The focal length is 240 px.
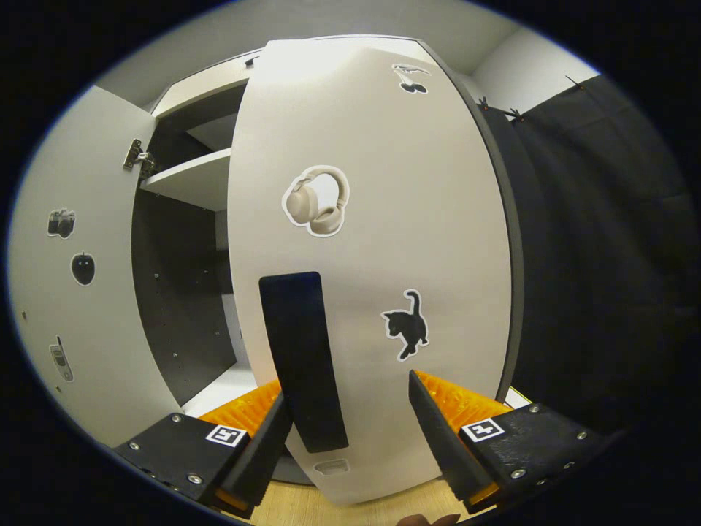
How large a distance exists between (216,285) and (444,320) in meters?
0.49

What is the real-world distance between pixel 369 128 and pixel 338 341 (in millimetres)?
173

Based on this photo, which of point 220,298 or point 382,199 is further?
point 220,298

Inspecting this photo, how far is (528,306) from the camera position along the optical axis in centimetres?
54.8

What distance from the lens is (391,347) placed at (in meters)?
0.15

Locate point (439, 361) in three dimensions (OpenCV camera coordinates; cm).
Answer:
(6.9, 8.5, 15.3)

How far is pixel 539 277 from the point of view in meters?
0.55

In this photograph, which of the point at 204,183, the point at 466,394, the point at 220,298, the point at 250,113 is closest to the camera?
the point at 466,394

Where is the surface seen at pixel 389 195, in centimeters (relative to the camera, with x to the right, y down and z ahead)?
(2.6, -5.1, 14.7)

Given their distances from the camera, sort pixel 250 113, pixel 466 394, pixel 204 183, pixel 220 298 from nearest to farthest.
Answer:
pixel 466 394 → pixel 250 113 → pixel 204 183 → pixel 220 298

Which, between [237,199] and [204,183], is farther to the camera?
[204,183]

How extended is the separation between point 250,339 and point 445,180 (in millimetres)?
190

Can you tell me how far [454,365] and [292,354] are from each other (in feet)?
0.41

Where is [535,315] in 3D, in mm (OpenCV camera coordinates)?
(601, 186, 555)

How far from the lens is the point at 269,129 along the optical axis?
140 millimetres

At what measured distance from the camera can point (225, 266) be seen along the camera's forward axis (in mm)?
476

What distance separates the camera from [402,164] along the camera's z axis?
0.480 ft

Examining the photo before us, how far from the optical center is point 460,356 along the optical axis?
154 mm

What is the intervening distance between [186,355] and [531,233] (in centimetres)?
92.9

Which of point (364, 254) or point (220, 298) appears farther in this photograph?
point (220, 298)

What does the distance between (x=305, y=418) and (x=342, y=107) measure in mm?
257

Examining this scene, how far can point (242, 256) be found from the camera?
14.1 centimetres

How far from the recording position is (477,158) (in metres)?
0.15
